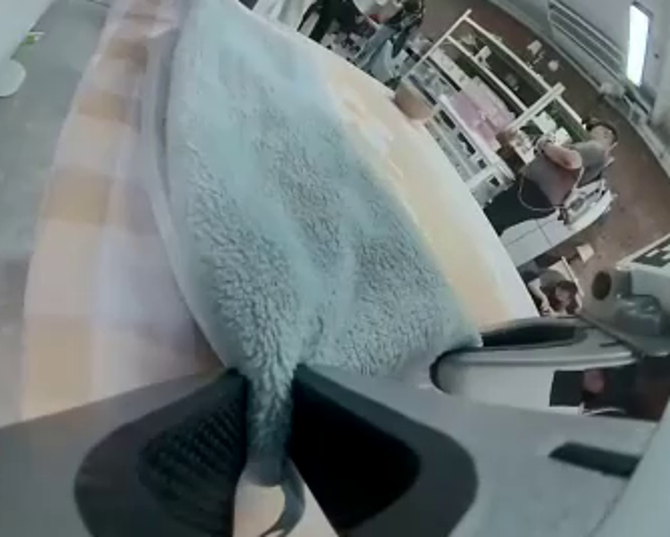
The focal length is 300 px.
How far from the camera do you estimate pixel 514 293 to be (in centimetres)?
50.3

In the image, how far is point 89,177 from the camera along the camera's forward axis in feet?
0.35

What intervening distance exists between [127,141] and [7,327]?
2.611ft

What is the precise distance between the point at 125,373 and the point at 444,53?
570.1 cm

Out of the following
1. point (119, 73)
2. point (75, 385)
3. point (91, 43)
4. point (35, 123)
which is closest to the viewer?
point (75, 385)

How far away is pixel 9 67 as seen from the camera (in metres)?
0.58

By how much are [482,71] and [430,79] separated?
31.98 inches

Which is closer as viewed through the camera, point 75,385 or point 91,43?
point 75,385

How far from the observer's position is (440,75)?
422.0cm

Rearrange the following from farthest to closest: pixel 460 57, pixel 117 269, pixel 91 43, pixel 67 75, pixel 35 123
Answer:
pixel 460 57, pixel 91 43, pixel 67 75, pixel 35 123, pixel 117 269

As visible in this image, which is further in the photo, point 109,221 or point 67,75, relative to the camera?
point 67,75

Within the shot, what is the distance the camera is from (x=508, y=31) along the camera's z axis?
3698 mm

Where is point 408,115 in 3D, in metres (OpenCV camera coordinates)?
(0.186, -0.353, 0.667)

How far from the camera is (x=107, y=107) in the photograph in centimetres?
12.8

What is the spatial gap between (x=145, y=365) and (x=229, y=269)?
50mm

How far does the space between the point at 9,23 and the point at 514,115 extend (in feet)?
17.11

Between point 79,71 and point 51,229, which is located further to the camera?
point 79,71

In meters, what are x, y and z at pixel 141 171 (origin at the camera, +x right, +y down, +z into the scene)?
(-0.098, -0.049, 0.129)

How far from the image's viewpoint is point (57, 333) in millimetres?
81

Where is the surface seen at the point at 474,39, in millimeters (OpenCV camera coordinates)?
(2404, -3450, 3928)

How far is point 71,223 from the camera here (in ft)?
0.32

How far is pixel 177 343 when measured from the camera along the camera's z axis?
0.11 metres

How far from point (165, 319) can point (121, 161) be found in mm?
88
